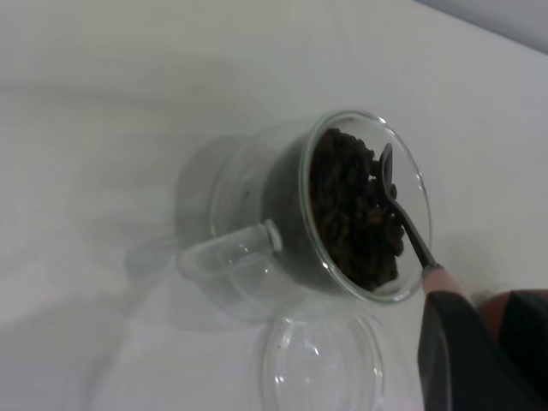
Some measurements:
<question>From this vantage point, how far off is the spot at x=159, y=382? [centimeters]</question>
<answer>23.6 cm.</answer>
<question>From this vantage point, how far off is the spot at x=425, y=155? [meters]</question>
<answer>0.423 m.</answer>
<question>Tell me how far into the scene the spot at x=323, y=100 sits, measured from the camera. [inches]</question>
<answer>13.9 in.</answer>
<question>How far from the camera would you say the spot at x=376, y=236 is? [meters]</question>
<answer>0.244 m.</answer>
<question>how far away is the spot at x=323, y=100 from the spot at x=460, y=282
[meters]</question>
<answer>0.184 m.</answer>
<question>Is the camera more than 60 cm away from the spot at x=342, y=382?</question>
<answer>No.</answer>
